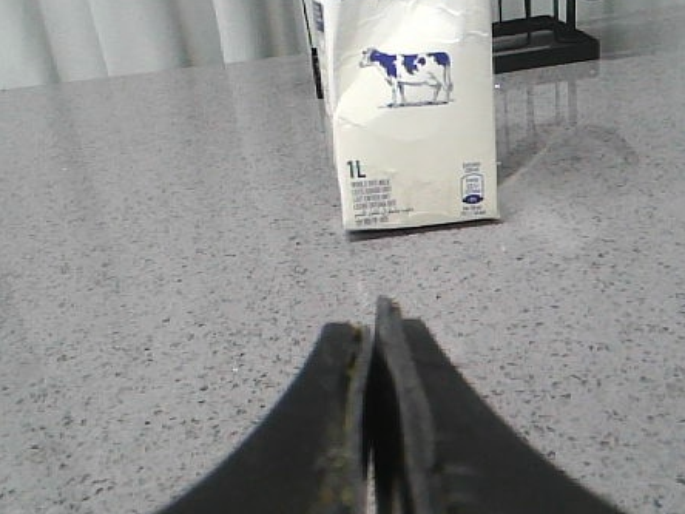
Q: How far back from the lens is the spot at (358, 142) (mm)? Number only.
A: 334
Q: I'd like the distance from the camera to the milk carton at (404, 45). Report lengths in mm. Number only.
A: 315
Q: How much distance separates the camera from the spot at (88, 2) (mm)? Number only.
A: 725
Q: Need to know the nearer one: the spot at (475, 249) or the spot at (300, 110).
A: spot at (475, 249)
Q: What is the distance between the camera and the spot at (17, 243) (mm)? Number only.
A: 411
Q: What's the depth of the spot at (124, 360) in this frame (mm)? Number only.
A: 294
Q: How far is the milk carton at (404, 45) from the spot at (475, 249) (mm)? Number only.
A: 94
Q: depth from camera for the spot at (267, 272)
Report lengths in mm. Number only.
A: 342
